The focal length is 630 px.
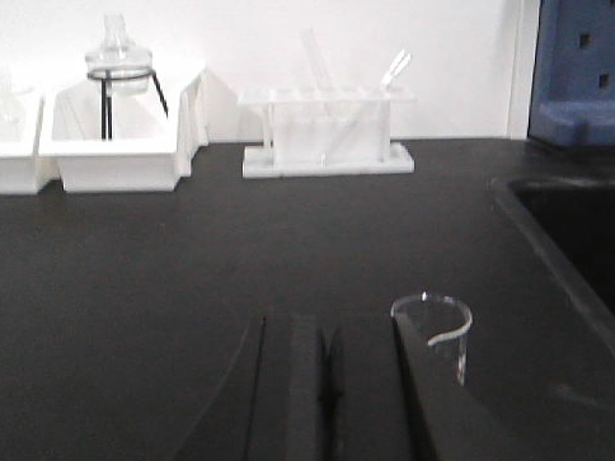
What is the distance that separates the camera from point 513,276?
0.54 m

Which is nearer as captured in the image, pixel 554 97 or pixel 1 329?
pixel 1 329

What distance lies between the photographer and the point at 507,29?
86.3cm

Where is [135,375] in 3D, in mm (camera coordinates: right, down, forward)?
(-114, 96, 434)

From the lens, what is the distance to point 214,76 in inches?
35.24

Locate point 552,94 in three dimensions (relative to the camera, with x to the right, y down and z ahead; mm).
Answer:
(344, -192, 873)

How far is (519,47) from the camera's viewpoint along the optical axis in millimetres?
866

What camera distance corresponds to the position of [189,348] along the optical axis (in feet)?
1.50

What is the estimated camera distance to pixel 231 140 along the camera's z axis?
93.3 centimetres

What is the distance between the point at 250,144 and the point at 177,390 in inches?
21.74

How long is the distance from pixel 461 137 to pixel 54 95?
21.71 inches

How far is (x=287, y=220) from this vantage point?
0.66 metres

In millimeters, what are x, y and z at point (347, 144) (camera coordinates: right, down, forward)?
(51, -110, 793)

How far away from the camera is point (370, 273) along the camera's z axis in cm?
55.1

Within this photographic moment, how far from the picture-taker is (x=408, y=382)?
94mm

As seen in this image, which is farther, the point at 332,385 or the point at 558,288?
the point at 558,288

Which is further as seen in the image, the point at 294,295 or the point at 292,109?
the point at 292,109

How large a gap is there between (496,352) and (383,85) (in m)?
0.44

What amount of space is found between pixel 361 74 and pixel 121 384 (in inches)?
23.62

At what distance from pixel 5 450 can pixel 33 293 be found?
0.611 ft

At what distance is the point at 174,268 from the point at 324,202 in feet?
0.66

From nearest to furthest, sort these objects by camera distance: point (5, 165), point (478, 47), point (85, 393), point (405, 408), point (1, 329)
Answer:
1. point (405, 408)
2. point (85, 393)
3. point (1, 329)
4. point (5, 165)
5. point (478, 47)

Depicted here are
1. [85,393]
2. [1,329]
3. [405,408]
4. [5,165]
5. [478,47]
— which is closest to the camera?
[405,408]
